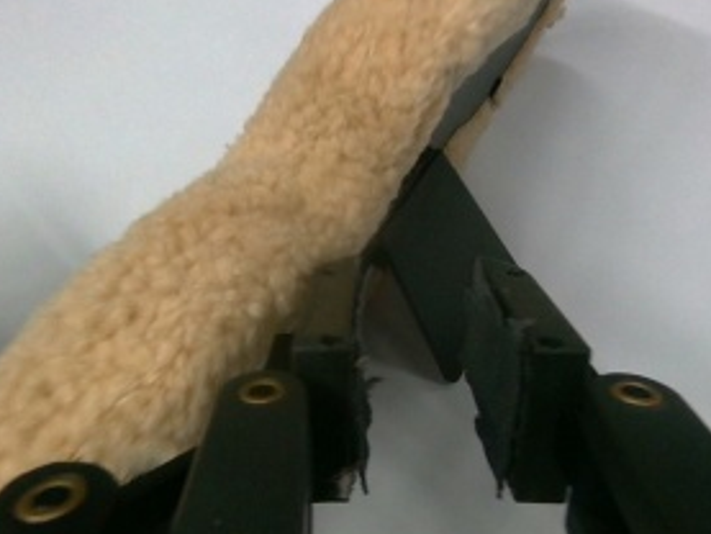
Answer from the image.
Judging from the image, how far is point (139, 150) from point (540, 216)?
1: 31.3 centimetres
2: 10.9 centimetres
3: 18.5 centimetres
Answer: 3
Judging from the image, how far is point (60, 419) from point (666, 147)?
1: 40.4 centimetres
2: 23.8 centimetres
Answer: 2
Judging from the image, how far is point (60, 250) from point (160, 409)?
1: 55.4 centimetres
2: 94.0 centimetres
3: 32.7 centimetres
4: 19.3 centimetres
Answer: 4
